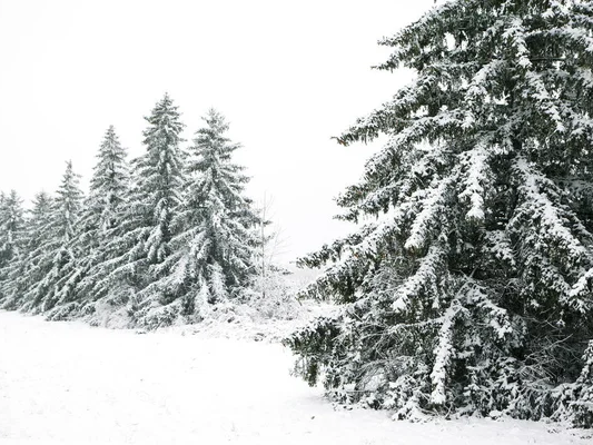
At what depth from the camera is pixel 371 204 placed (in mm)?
8974

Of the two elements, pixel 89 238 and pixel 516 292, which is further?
pixel 89 238

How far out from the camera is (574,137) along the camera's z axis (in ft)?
23.5

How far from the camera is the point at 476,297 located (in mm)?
7545

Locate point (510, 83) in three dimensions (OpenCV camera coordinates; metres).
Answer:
(4.41, -2.86, 8.49)

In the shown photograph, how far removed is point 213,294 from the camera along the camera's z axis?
2311 cm

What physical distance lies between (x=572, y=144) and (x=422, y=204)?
2.79 metres

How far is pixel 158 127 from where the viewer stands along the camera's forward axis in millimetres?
26314

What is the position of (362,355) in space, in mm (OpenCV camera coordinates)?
(1451, 2943, 9050)

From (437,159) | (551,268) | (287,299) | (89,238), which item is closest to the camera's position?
(551,268)

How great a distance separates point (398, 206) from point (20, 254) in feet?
151

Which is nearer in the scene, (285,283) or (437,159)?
(437,159)

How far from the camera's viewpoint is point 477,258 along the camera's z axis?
832 centimetres

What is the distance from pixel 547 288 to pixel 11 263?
51066 millimetres

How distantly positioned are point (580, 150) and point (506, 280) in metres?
2.77

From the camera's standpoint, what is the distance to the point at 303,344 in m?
8.89

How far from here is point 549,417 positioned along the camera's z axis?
710 cm

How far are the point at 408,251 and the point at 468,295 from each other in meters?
1.49

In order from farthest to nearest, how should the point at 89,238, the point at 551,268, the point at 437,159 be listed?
the point at 89,238
the point at 437,159
the point at 551,268

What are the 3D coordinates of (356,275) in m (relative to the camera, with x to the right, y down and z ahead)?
(1.31, 1.16, 8.94)

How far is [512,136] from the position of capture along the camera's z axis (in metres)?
8.15

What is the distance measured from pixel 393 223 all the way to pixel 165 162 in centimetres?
2157
